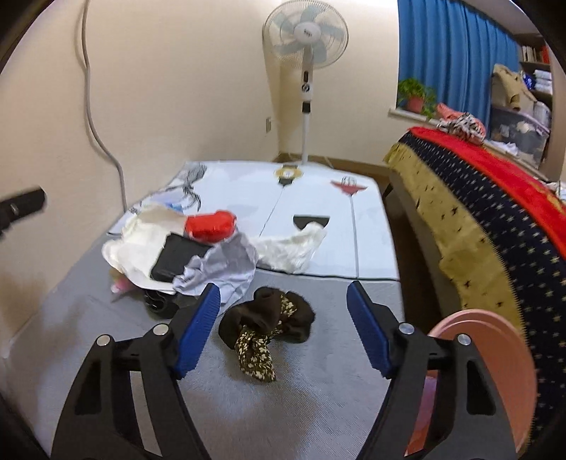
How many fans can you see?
One fan.

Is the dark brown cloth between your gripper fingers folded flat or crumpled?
The dark brown cloth is crumpled into a bunch.

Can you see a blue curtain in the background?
Yes, there is one.

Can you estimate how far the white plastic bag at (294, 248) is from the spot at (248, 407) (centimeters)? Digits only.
17.5

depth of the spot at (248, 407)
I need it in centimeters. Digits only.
12.7

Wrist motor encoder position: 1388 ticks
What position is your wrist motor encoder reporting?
My wrist motor encoder is reporting 1388 ticks.

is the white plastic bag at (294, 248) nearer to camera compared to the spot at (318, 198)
yes

